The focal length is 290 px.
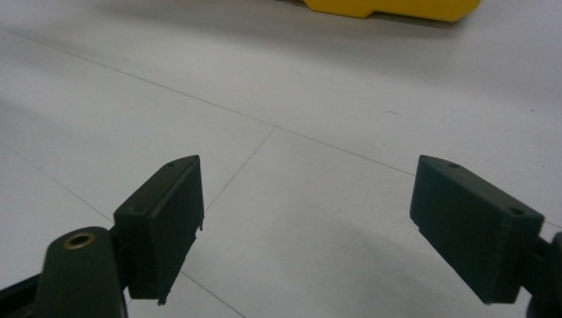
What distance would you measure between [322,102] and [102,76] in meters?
0.18

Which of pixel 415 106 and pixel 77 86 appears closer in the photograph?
pixel 415 106

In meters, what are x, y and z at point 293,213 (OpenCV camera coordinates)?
(0.006, 0.026, 0.135)

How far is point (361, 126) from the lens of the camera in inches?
6.49

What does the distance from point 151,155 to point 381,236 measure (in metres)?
0.13

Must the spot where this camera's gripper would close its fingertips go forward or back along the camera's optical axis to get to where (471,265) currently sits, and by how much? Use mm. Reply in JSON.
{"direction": "back", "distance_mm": 42}

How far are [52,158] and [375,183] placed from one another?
19.0 centimetres

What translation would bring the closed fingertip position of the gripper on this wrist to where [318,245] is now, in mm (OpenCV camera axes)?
(8, 31, 11)

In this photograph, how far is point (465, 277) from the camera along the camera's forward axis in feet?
0.24

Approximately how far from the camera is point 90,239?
2.42 inches

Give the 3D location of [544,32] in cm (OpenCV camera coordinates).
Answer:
(18.7, -9.0, 20.4)

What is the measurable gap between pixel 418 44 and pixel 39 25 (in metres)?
0.38

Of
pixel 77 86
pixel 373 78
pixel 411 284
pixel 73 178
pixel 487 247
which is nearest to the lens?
pixel 487 247

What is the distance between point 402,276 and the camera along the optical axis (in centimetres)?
11.2

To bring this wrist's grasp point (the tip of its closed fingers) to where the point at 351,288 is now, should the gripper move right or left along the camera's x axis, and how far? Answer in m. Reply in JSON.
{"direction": "right", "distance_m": 0.019}

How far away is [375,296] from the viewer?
109 millimetres

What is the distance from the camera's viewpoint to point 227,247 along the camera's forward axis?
0.418 ft

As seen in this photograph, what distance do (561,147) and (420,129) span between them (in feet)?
0.21

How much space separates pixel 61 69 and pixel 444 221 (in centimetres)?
30.0

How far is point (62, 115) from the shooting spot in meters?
0.20

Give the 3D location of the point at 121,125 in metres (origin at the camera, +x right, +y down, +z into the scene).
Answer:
(-0.105, -0.022, 0.189)

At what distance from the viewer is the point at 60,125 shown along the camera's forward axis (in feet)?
0.64

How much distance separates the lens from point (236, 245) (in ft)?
0.42

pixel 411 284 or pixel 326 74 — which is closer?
pixel 411 284

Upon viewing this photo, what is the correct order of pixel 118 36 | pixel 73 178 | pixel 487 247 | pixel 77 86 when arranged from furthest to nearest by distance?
pixel 118 36, pixel 77 86, pixel 73 178, pixel 487 247

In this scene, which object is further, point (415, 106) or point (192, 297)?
point (415, 106)

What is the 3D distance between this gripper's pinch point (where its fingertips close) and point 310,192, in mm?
31
